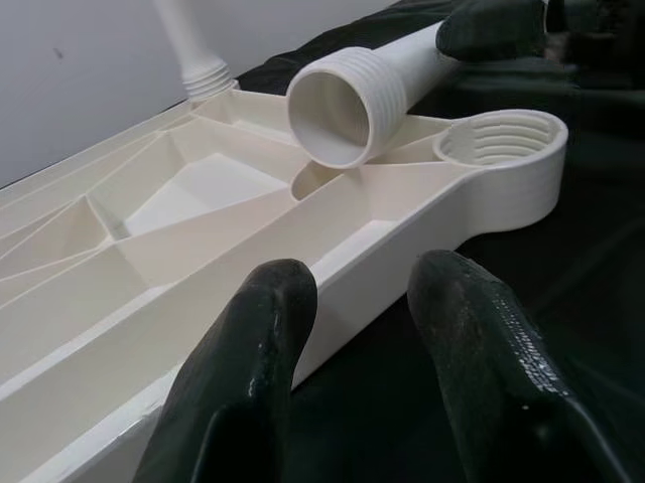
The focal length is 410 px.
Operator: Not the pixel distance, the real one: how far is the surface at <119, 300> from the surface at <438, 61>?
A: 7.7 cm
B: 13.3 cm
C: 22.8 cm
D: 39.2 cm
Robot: C
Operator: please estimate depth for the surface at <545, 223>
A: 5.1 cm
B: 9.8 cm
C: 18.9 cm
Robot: C
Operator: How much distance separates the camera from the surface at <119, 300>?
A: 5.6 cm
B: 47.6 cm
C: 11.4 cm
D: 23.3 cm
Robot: D
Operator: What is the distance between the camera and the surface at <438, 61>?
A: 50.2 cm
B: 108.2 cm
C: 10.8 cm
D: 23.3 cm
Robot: D
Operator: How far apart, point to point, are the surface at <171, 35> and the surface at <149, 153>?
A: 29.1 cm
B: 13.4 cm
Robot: B
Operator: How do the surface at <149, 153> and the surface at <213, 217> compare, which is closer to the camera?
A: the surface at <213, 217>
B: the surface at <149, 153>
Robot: A
